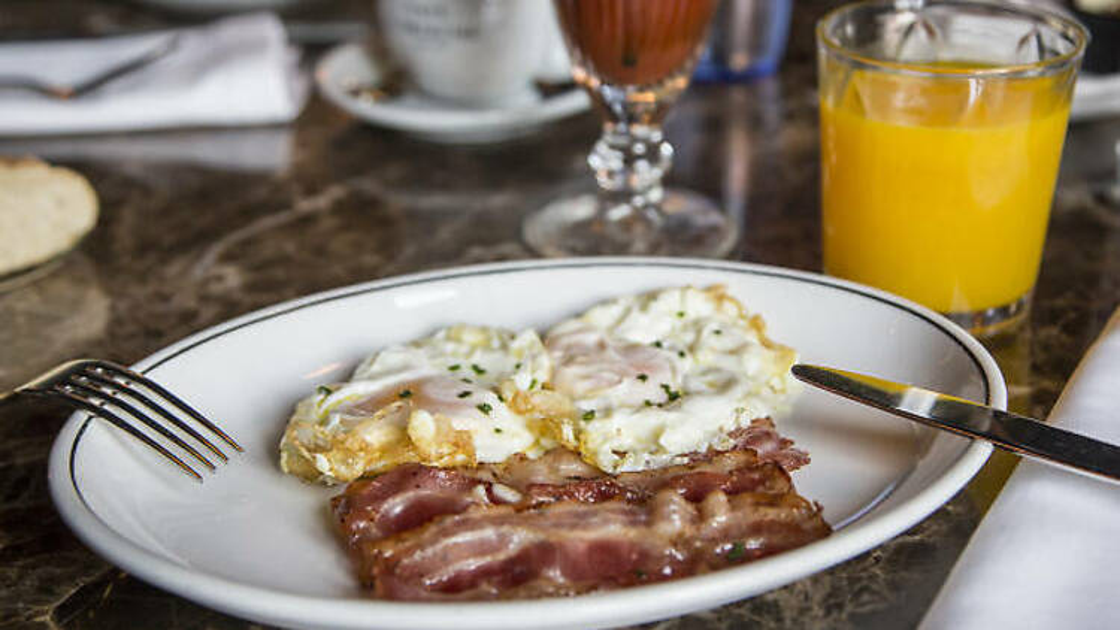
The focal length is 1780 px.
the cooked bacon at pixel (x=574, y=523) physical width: 1.4 inches
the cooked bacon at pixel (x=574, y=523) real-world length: 4.8 inches
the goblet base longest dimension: 3.4 inches
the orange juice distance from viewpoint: 23.0 inches
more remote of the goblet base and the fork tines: the goblet base
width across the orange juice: 3.1 inches
